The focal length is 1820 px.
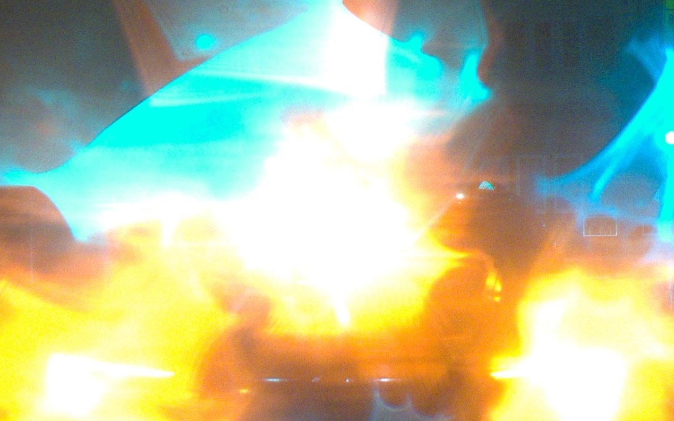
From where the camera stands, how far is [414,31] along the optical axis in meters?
49.5

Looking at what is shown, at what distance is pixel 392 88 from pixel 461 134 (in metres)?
2.27

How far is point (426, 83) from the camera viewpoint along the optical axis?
162 feet

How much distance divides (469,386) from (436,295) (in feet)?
0.82

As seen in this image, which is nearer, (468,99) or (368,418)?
(368,418)

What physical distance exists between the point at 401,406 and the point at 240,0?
152 feet

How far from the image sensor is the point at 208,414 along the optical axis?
15.4ft

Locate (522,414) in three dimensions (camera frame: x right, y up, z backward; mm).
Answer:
(490, -536, -4790)

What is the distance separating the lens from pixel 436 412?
186 inches

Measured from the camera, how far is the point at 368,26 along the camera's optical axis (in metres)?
49.8

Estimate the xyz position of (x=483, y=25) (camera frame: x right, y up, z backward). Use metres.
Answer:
(3.93, 4.94, -49.02)

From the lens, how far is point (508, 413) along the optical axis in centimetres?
482

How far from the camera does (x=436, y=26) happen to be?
49379mm

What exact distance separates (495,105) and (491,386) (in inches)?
1754

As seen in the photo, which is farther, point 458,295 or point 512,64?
point 512,64

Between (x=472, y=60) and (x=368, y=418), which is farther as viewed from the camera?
(x=472, y=60)

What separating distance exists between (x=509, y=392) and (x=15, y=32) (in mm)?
68608

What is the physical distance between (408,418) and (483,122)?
147ft

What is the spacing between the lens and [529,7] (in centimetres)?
4875

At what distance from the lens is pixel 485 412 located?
4.61 m

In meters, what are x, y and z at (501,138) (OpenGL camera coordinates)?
(4.44, 1.91, -48.99)
